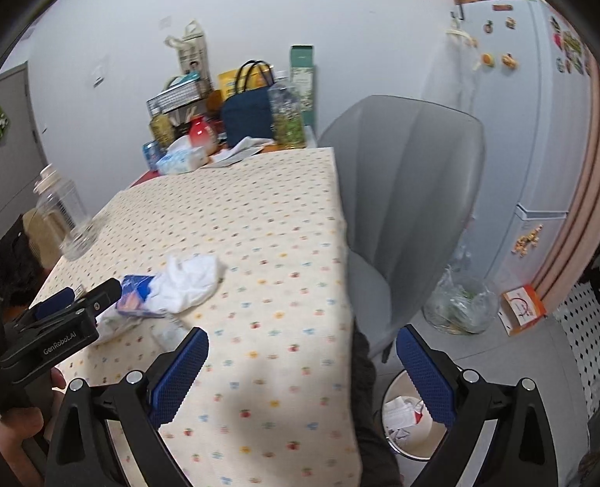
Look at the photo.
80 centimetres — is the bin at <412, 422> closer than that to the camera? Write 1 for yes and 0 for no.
1
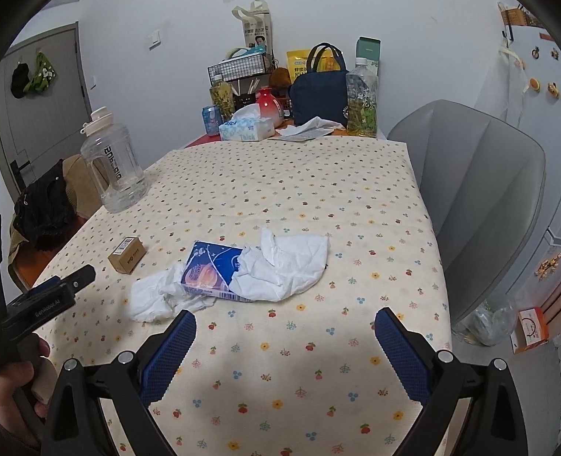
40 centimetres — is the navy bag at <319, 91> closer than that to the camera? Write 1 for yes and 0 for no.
0
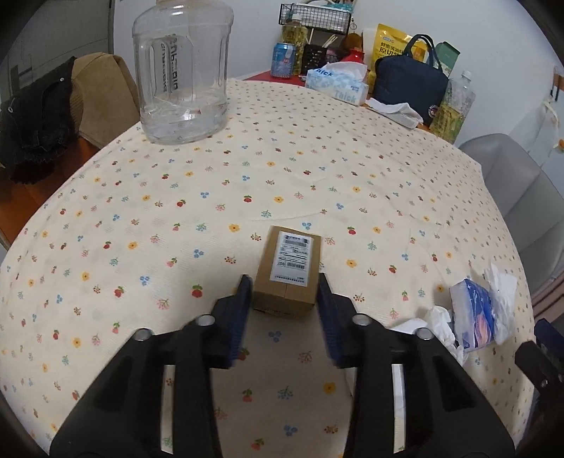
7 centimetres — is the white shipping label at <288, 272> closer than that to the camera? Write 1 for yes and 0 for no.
0
